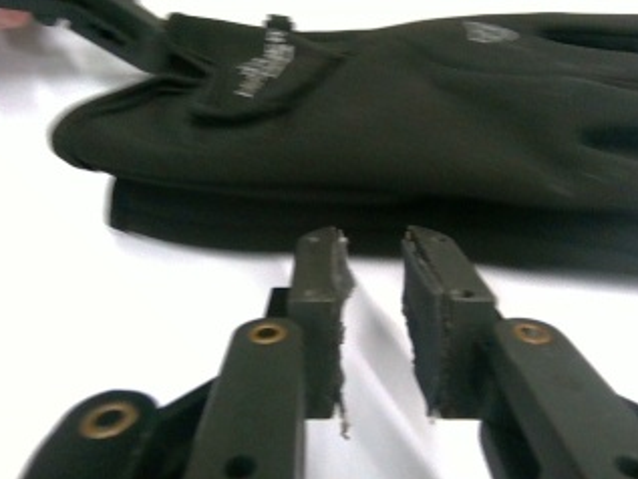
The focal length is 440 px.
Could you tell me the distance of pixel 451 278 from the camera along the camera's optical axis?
77 mm

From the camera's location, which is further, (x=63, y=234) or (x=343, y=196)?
(x=63, y=234)

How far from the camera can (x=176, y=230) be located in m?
0.137

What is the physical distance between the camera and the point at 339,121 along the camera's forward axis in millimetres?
119

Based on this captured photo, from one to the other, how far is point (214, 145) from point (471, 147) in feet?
0.229

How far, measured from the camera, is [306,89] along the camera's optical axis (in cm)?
13.6

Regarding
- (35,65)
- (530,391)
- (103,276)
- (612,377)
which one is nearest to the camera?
(530,391)

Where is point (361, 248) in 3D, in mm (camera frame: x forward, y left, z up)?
(128, -13, -3)

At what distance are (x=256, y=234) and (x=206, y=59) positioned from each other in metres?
0.076

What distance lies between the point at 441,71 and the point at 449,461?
4.20 inches

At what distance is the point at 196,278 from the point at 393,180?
0.071m

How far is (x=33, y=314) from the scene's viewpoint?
0.136 m

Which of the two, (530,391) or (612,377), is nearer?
(530,391)

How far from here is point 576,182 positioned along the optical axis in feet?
0.352

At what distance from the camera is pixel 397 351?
0.406ft

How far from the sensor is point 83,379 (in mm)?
125

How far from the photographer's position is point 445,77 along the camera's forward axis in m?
0.125

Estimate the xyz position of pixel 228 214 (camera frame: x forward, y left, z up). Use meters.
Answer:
(0.133, 0.027, 0.008)

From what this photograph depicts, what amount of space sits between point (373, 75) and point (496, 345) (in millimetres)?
93

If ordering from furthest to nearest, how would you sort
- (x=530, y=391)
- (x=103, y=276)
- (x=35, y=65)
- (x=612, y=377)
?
1. (x=35, y=65)
2. (x=103, y=276)
3. (x=612, y=377)
4. (x=530, y=391)

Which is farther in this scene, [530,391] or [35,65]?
[35,65]

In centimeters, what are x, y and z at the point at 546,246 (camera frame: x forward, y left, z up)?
(11.7, -6.2, -0.2)
